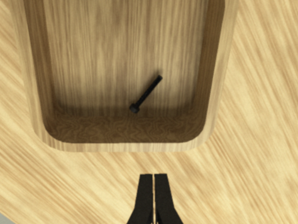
hey which is further back, point (90,125) or point (43,117)

point (90,125)

Depth of the bolt at (145,95) from the viewer? A rough figure will do.

193 mm

Measure the bolt at (145,95) to point (110,87), straight line. A rough figure will do.

25 mm

What distance is point (18,2) from the camera at? A rough figure will do.

131 mm

Not the pixel distance, the real one: how far is point (127,89) from the tray at (122,47)? A rough figure will do.

31 mm

